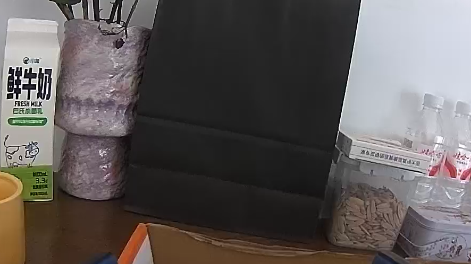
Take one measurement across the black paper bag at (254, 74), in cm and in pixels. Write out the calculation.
Actual size ≈ 24.9 cm
Edges: (148, 54), (344, 92)
Size in pixels = √((344 − 148)² + (92 − 54)²) = 200 px
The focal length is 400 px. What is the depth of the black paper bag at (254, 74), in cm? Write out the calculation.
Distance = focal length × actual size / size in pixels = 400 × 24.9 / 200 = 49.8 cm
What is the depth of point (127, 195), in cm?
51.0
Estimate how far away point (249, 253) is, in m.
0.322
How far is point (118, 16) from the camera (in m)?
0.458
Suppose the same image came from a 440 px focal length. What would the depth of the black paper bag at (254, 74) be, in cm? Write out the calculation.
Distance = focal length × actual size / size in pixels = 440 × 24.9 / 200 = 54.8 cm
